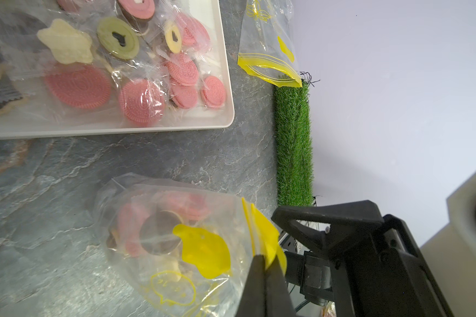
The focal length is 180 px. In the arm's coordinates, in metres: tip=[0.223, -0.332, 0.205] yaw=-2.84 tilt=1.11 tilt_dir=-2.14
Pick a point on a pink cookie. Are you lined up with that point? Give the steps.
Pink cookie: pixel (213, 90)
Going straight down, the gripper lands at: (115, 227)
Offset right in the picture ≈ 0.104 m
Offset up in the picture ≈ 0.185 m
Picture right, in the arm's axes = (cos(yaw), sin(yaw)) = (cos(-2.84), sin(-2.84)) = (-0.955, -0.297)
Picture up, in the arm's axes = (-sin(yaw), cos(yaw)) = (0.297, -0.955)
Move = offset right × picture right + offset up × picture up = 0.104 × (-0.955, -0.297) + 0.185 × (0.297, -0.955) = (-0.044, -0.208) m
Target = tip + move = (0.223, -0.332) + (-0.044, -0.208) = (0.179, -0.540) m
Distance to move = √((-0.044)² + (-0.208)²) = 0.213 m
Lined up (within 0.02 m)? 0.213 ≥ 0.02, so no
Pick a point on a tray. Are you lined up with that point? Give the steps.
Tray: pixel (44, 127)
Going straight down, the gripper lands at: (115, 227)
Offset right in the picture ≈ -0.060 m
Offset up in the picture ≈ 0.086 m
Picture right, in the arm's axes = (cos(yaw), sin(yaw)) = (cos(-2.84), sin(-2.84)) = (-0.955, -0.297)
Picture up, in the arm's axes = (-sin(yaw), cos(yaw)) = (0.297, -0.955)
Move = offset right × picture right + offset up × picture up = -0.060 × (-0.955, -0.297) + 0.086 × (0.297, -0.955) = (0.083, -0.064) m
Target = tip + move = (0.223, -0.332) + (0.083, -0.064) = (0.306, -0.396) m
Distance to move = √(0.083² + (-0.064)²) = 0.105 m
Lined up (within 0.02 m)? 0.105 ≥ 0.02, so no
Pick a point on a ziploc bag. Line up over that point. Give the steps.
Ziploc bag: pixel (266, 50)
Going straight down, the gripper lands at: (115, 227)
Offset right in the picture ≈ 0.204 m
Offset up in the picture ≈ 0.299 m
Picture right, in the arm's axes = (cos(yaw), sin(yaw)) = (cos(-2.84), sin(-2.84)) = (-0.955, -0.297)
Picture up, in the arm's axes = (-sin(yaw), cos(yaw)) = (0.297, -0.955)
Move = offset right × picture right + offset up × picture up = 0.204 × (-0.955, -0.297) + 0.299 × (0.297, -0.955) = (-0.106, -0.346) m
Target = tip + move = (0.223, -0.332) + (-0.106, -0.346) = (0.117, -0.678) m
Distance to move = √((-0.106)² + (-0.346)²) = 0.362 m
Lined up to begin with (within 0.02 m)? 0.362 ≥ 0.02, so no
